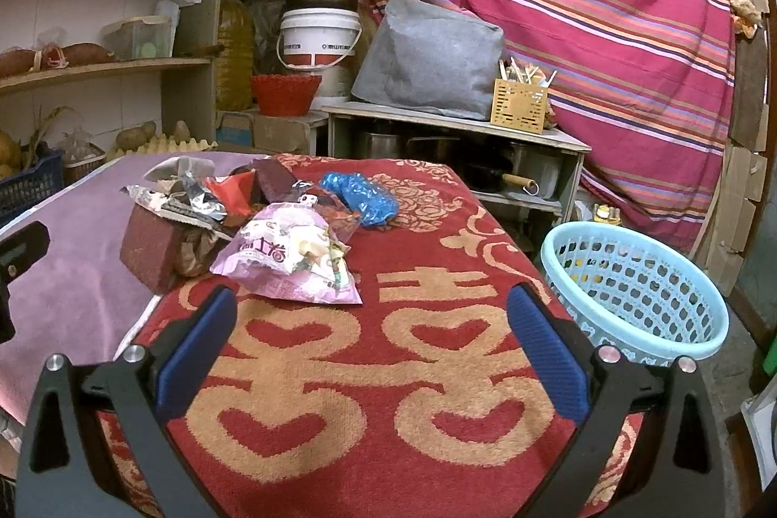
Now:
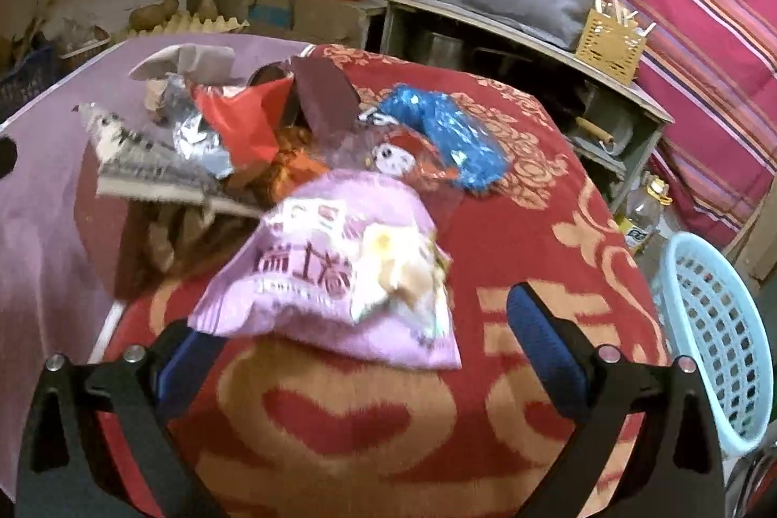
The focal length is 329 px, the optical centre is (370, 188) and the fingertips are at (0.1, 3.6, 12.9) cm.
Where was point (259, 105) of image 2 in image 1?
[237, 186]
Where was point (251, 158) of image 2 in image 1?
[235, 213]
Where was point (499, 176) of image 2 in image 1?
[396, 214]
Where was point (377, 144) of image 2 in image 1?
[300, 196]
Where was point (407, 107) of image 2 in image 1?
[331, 185]
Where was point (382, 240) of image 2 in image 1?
[298, 233]
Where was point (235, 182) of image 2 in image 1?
[227, 223]
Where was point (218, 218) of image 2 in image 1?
[219, 239]
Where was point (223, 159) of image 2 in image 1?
[220, 210]
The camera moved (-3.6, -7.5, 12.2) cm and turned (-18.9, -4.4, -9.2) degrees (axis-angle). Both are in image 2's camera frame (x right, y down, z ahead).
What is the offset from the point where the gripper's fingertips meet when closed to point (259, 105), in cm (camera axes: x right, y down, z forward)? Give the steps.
Match in image 1: (237, 186)
Lens distortion: small
Without the rotation = (237, 186) rotated by (18.9, 4.4, 9.2) degrees = (269, 54)
Parallax in y = 54 − 105 = -51 px
Pixels from centre = 54 − 188 = -134 px
Depth = (focal length × move down − pixels from centre × move ahead) ÷ parallax = (329 × (-7.5) − (-134) × 12.2) ÷ (-51) = (-2467.5 − (-1634.8)) ÷ (-51) = -832.7 ÷ (-51) = 16.3 cm
Right of the camera ≈ -5.8 cm
Down from the camera ≈ -4.4 cm
Offset = (right, down, depth) − fingertips = (-5.8, -4.4, 16.3) − (0.1, 3.6, 12.9) = (-5.9, -8.0, 3.4) cm
If I closed now, would that point be between the fingertips? no
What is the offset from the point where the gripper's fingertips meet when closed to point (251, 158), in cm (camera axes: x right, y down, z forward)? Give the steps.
Match in image 1: (235, 213)
Lens distortion: small
Without the rotation = (235, 213) rotated by (18.9, 4.4, 9.2) degrees = (266, 83)
Parallax in y = 83 − 158 = -75 px
Pixels from centre = 83 − 188 = -105 px
Depth = (focal length × move down − pixels from centre × move ahead) ÷ parallax = (329 × (-7.5) − (-105) × 12.2) ÷ (-75) = (-2467.5 − (-1281)) ÷ (-75) = -1186.5 ÷ (-75) = 15.8 cm
Right of the camera ≈ -6.0 cm
Down from the camera ≈ -1.6 cm
Offset = (right, down, depth) − fingertips = (-6.0, -1.6, 15.8) − (0.1, 3.6, 12.9) = (-6.1, -5.2, 2.9) cm
If I closed now, would that point be between the fingertips? no
